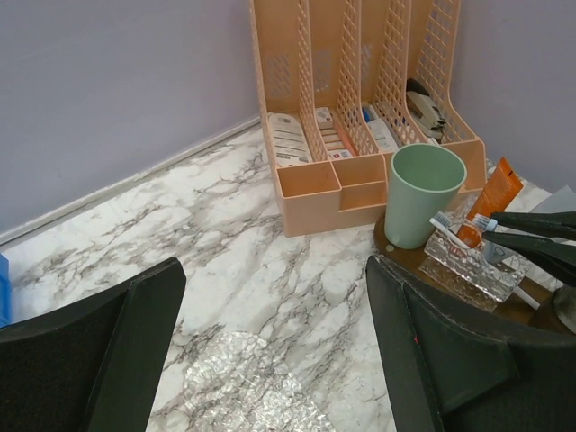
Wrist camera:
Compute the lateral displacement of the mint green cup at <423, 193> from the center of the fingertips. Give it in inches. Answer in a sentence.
The left-right offset of the mint green cup at <423, 193> with respect to the end effector is 6.1 in to the right.
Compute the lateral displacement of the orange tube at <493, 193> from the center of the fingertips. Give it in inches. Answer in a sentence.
The left-right offset of the orange tube at <493, 193> with respect to the end effector is 9.2 in to the right.
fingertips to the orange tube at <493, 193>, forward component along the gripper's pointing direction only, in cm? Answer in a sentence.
Depth-wise, along the approach, the orange tube at <493, 193> lies in front of the fingers by 18.9 cm.
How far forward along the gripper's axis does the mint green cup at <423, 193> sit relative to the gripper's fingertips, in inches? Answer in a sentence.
The approach-axis offset between the TCP and the mint green cup at <423, 193> is 7.5 in.
